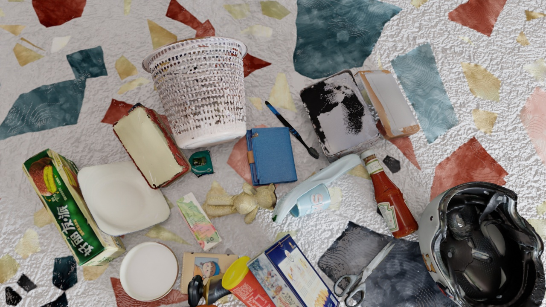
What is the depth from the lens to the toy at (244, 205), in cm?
84.2
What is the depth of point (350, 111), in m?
0.84
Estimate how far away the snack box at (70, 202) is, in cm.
78.6
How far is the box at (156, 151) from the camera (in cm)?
83.1
